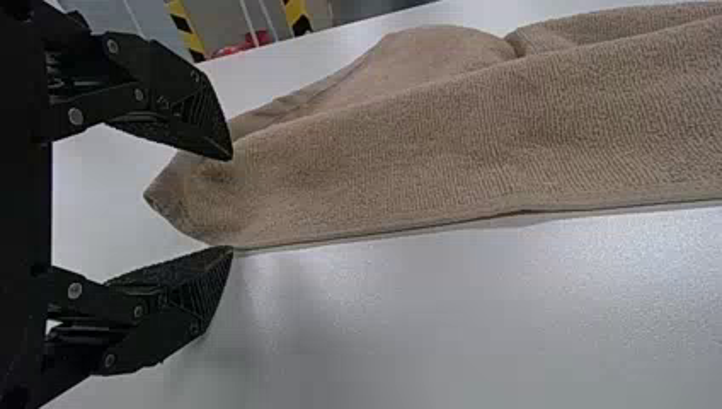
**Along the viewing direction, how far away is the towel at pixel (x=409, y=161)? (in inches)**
8.3 inches

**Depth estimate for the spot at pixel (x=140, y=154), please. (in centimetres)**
35.0 centimetres

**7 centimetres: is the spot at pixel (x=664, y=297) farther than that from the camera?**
Yes

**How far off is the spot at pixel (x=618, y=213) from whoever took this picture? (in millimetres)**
157 millimetres

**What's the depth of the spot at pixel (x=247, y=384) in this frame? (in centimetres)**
14.3 centimetres

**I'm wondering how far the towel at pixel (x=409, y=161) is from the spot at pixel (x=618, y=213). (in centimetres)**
10.3 centimetres

